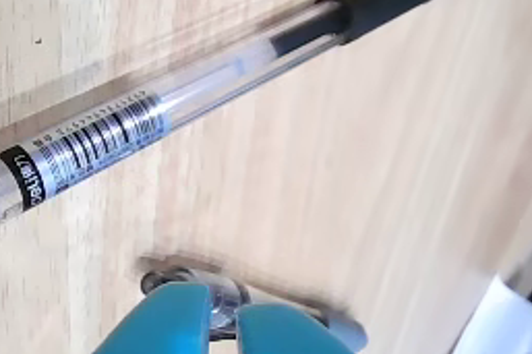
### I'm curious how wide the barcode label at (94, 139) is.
Approximately 12 mm.

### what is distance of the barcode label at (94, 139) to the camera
Approximately 155 mm.

